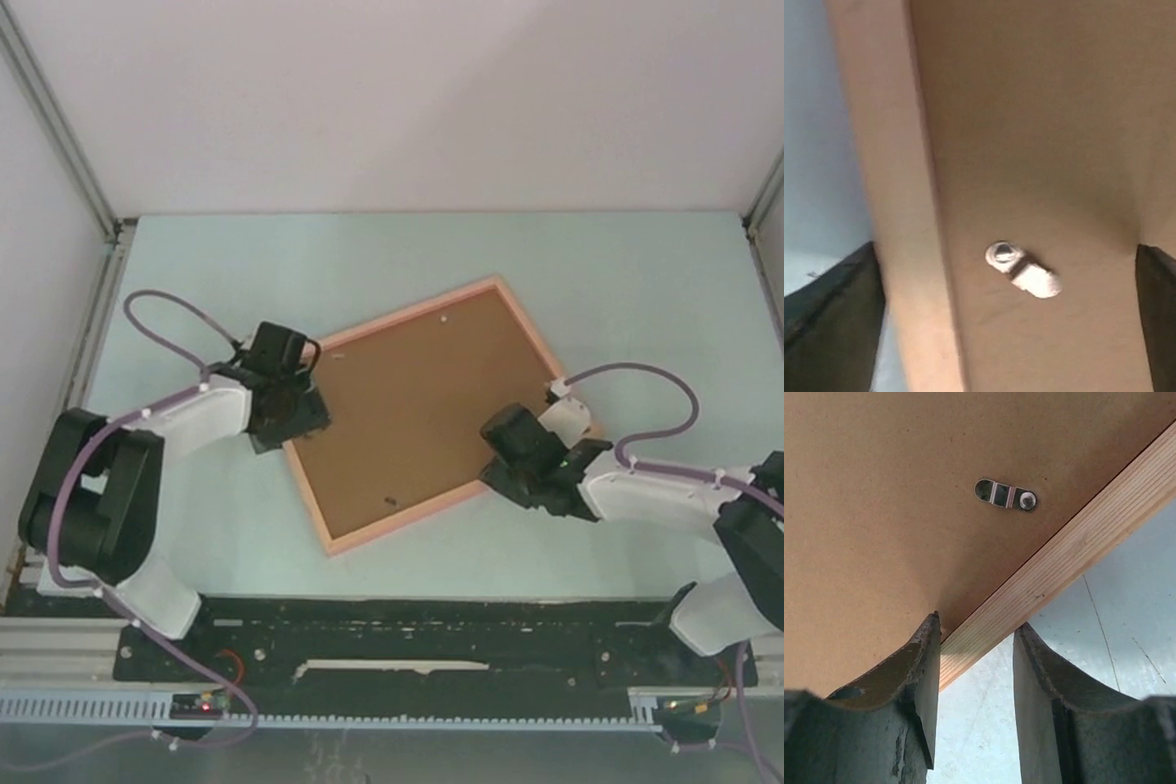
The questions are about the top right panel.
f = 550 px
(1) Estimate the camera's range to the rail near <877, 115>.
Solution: ~13.5cm.
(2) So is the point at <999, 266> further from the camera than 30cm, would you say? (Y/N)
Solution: N.
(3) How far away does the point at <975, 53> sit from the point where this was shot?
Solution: ~12.9cm.
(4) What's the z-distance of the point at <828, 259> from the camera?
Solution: ~15.4cm.
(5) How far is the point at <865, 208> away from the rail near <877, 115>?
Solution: ~2.7cm.
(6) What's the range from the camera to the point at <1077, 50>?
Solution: ~13.0cm.
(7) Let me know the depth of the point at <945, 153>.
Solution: ~13.8cm.
